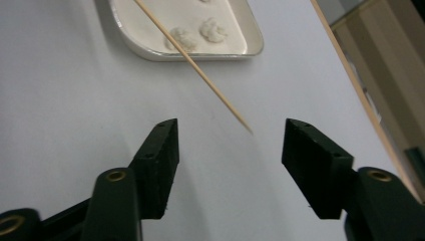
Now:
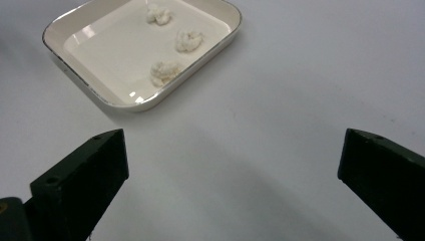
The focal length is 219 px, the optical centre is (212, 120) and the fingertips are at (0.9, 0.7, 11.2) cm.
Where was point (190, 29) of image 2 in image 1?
[222, 24]
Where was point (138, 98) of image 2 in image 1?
[144, 43]
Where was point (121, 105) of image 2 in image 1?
[128, 35]
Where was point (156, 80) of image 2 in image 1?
[170, 42]
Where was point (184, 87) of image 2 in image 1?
[187, 66]
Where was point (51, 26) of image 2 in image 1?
out of view
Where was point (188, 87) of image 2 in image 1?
[190, 69]
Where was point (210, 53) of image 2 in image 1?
[224, 57]
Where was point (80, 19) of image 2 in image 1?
out of view
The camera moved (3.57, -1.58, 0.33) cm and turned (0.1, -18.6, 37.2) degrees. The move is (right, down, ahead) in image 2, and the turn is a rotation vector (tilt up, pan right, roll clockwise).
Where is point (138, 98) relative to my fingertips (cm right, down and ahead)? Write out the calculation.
Same point in image 1: (144, 43)
Lens distortion: small
Corrected for the turn = (144, 43) rotated by (-0.1, 18.6, -37.2) degrees = (183, 80)
Parallax in x = 183 - 138 = 45 px
Pixels from centre = 183 - 212 = -29 px
Depth = (focal length * move right - pixels from centre * move ahead) / parallax = (219 * 3.57 - (-29) * 0.33) / 45 = (781.83 - (-9.57)) / 45 = 791.4 / 45 = 17.6 cm
Right of the camera = (x - centre x) * depth / focal length = (138 - 212) * 17.6 / 219 = -5.9 cm
Down from the camera = (y - centre y) * depth / focal length = (98 - 120) * 17.6 / 219 = -1.8 cm
Offset = (right, down, depth) - fingertips = (-5.9, -1.8, 17.6) - (0.9, 0.7, 11.2) = (-6.8, -2.5, 6.4) cm
If I closed now, would that point be between the fingertips? no
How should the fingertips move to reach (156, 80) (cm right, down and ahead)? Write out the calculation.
Same point in image 1: (170, 42)
Lens distortion: small
Corrected for the turn = (170, 42) rotated by (-0.1, 18.6, -37.2) degrees = (200, 63)
Parallax in x = 200 - 156 = 44 px
Pixels from centre = 200 - 212 = -12 px
Depth = (focal length * move right - pixels from centre * move ahead) / parallax = (219 * 3.57 - (-12) * 0.33) / 44 = (781.83 - (-3.96)) / 44 = 785.79 / 44 = 17.9 cm
Right of the camera = (x - centre x) * depth / focal length = (156 - 212) * 17.9 / 219 = -4.6 cm
Down from the camera = (y - centre y) * depth / focal length = (80 - 120) * 17.9 / 219 = -3.3 cm
Offset = (right, down, depth) - fingertips = (-4.6, -3.3, 17.9) - (0.9, 0.7, 11.2) = (-5.5, -4.0, 6.7) cm
If I closed now, would that point be between the fingertips? no
